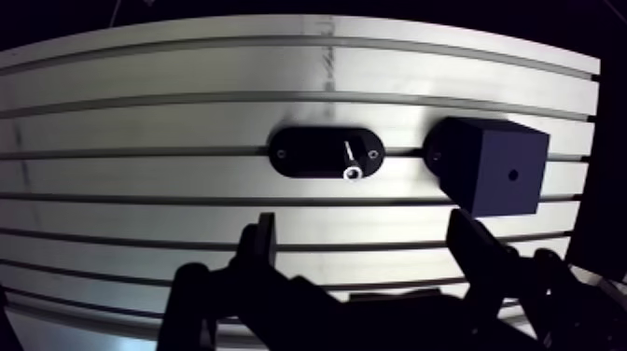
Input: What's the camera's distance to the bolt located at x=352, y=161? No need to be exact.
Output: Seen from the camera, the bolt located at x=352, y=161 lies at a depth of 11 inches.
Input: the depth at the spot at x=312, y=57? No need to be exact.
Output: Measured from the camera, the spot at x=312, y=57 is 12 inches away.
Input: Could you tell me how far apart the spot at x=428, y=76 and the bolt located at x=352, y=161 really are? No need to be exact.
Output: Measured in 3D, the distance from the spot at x=428, y=76 to the bolt located at x=352, y=161 is 5 inches.
Input: Estimate, in the real 3D scene, the distance from the spot at x=160, y=285 to the spot at x=216, y=126. No need to be exact.
Output: The distance from the spot at x=160, y=285 to the spot at x=216, y=126 is 8 inches.
Input: Would you say the spot at x=160, y=285 or the spot at x=216, y=126 is farther from the camera?
Output: Depth comparison of the spot at x=160, y=285 and the spot at x=216, y=126: the farther is the spot at x=160, y=285.
Input: How far does the camera sit from the spot at x=428, y=76? No need to be exact.
Output: Measured from the camera, the spot at x=428, y=76 is 12 inches away.
Input: I need to know which is nearer the camera, the spot at x=559, y=104 or the spot at x=44, y=297.
Output: Of the spot at x=559, y=104 and the spot at x=44, y=297, the shallower in depth is the spot at x=559, y=104.
Input: Estimate how far from the lens the spot at x=199, y=100 is. No need to be exact.
Output: By my estimate, the spot at x=199, y=100 is 12 inches from the camera.
